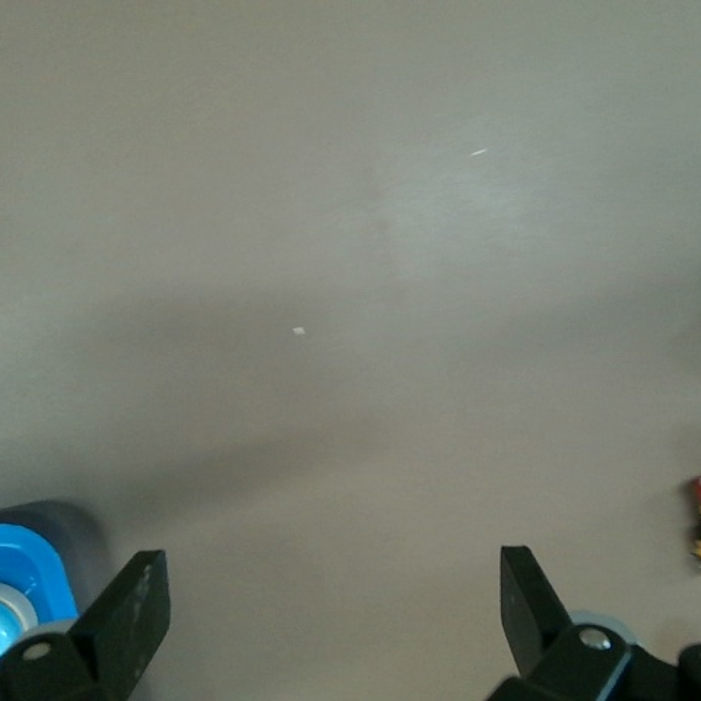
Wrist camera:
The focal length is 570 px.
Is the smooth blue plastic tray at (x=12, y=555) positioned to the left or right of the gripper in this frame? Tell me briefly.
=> In this image, the smooth blue plastic tray at (x=12, y=555) sits on the gripper's left.
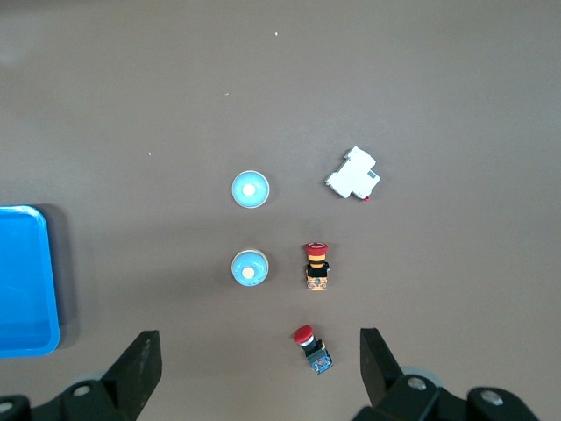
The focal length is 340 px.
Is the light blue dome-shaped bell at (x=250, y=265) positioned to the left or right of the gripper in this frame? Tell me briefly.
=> In this image, the light blue dome-shaped bell at (x=250, y=265) sits on the gripper's left.
